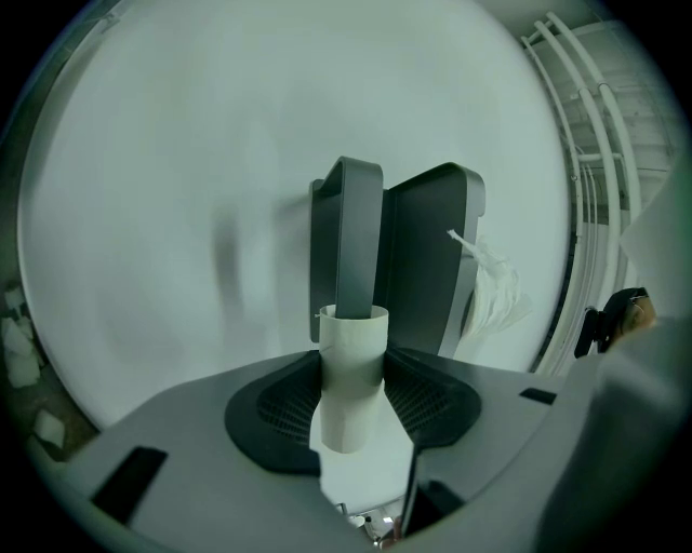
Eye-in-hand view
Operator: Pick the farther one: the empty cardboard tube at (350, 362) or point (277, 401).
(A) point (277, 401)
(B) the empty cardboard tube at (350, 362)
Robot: B
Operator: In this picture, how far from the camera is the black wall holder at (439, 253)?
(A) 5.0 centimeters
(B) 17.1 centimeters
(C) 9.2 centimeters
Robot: C
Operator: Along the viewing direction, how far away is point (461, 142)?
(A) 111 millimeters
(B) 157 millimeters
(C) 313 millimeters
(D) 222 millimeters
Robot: B
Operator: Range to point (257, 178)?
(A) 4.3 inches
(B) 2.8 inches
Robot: A
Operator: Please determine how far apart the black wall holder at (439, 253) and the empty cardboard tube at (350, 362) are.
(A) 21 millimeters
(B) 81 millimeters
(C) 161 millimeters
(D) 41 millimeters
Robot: B
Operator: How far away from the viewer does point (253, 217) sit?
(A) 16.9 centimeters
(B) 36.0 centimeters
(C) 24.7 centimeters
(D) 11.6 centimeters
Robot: D
